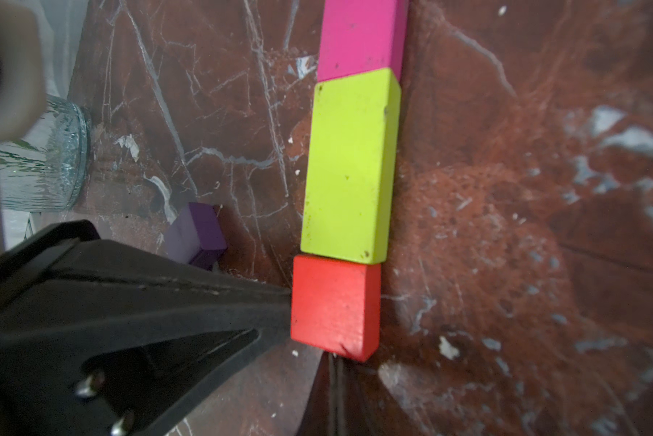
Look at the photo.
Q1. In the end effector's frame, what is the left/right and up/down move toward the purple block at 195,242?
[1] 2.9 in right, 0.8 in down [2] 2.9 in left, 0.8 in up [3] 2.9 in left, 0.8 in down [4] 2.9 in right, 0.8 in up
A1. [2]

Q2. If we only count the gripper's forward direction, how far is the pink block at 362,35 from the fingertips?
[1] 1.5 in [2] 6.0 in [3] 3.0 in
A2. [1]

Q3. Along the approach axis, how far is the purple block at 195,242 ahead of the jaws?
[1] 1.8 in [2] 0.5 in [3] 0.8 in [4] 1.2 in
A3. [1]

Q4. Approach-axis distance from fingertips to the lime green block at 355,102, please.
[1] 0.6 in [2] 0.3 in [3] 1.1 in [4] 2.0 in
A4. [3]

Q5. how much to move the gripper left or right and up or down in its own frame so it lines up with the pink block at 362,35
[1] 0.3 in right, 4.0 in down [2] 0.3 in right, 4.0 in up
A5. [2]

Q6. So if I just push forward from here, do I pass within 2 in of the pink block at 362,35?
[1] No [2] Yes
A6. [1]

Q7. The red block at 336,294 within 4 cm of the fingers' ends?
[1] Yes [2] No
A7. [1]

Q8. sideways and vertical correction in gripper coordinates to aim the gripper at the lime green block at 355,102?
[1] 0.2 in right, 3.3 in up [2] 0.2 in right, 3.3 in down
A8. [1]

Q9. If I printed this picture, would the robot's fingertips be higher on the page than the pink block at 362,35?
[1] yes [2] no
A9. [2]

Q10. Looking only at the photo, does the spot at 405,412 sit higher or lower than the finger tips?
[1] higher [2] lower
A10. [2]

